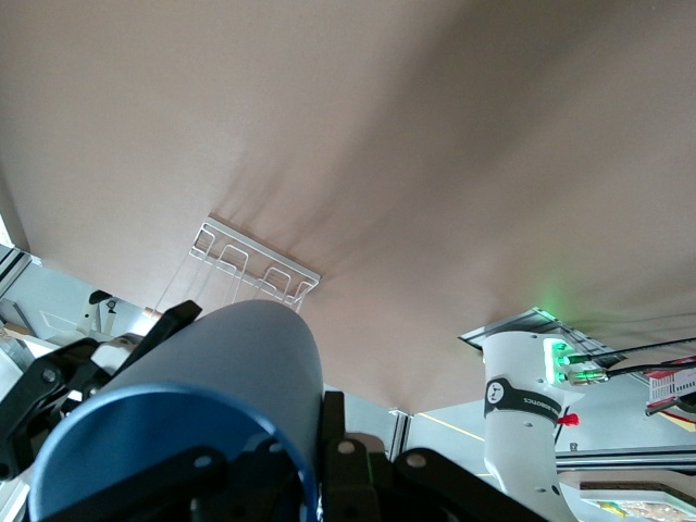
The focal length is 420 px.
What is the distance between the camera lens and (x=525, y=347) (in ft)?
2.373

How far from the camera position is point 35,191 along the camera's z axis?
783 millimetres

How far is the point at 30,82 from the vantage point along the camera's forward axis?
553 millimetres

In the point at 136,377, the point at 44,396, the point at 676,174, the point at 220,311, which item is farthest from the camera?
the point at 676,174

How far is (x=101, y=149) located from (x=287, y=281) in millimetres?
372

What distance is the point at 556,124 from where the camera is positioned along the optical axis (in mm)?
421

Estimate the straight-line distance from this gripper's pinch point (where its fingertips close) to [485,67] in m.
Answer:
0.361

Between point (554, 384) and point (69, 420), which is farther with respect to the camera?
point (554, 384)

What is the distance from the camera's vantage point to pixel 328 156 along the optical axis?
53.1 cm

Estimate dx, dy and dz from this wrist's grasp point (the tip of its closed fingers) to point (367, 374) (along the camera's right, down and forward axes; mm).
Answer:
(55, 242, 972)

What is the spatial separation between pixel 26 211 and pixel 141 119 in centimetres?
49.8

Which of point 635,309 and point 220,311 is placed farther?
point 635,309

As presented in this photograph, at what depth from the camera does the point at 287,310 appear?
0.652ft

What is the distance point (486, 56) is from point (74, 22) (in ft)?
1.456

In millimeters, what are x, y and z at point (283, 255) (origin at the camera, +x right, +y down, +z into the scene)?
(-119, -14, 746)

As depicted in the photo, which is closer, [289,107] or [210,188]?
[289,107]

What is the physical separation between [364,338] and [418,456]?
33.51 inches

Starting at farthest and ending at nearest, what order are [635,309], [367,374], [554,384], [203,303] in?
1. [367,374]
2. [203,303]
3. [554,384]
4. [635,309]

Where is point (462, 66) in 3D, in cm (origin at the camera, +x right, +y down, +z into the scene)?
(10.6, -18.6, 39.7)

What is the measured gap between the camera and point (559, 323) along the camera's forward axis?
2.332ft

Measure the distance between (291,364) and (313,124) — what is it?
0.405 m

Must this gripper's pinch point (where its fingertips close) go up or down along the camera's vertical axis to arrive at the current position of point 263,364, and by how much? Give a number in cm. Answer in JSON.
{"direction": "up", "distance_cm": 2.8}

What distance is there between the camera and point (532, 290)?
0.655m

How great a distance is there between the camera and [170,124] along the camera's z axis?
1.813 ft

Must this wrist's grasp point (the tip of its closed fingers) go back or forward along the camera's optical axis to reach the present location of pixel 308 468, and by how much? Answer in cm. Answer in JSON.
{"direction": "back", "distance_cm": 5.3}

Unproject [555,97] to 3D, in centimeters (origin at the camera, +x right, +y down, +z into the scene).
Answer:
(19.5, -15.8, 39.9)

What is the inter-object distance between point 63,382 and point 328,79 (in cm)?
38.1
